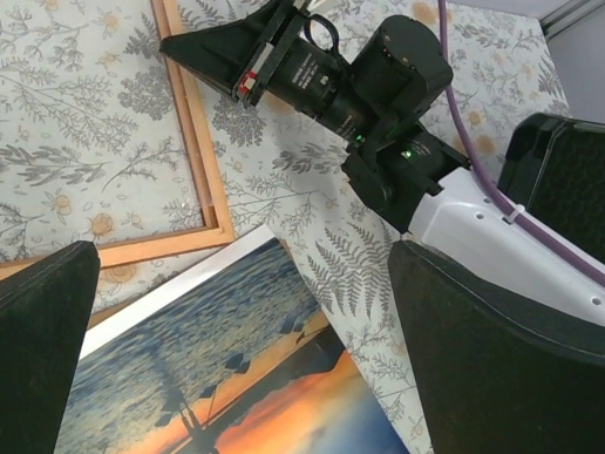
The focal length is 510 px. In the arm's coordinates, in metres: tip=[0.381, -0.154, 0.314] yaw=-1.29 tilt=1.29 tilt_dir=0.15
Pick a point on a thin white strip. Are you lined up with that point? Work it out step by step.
Thin white strip: at (100, 334)
Spot straight below the gripper: (101, 335)
Gap right in the picture: about -0.002 m
Gap up in the picture: about 0.000 m
Picture right, in the arm's axes = (cos(yaw), sin(yaw)) = (cos(-1.29), sin(-1.29)) = (0.277, -0.961)
Picture up, in the arm's axes = (-sin(yaw), cos(yaw)) = (0.961, 0.277)
Move = gap right * picture right + gap up * picture up = -0.002 * (0.277, -0.961) + 0.000 * (0.961, 0.277) = (-0.001, 0.002) m
New position = tip + move = (0.381, -0.154) + (-0.001, 0.002) = (0.380, -0.152) m
Length of the move = sqrt((-0.001)^2 + 0.002^2) = 0.002 m
Lined up (within 0.02 m)? 0.002 < 0.02, so yes
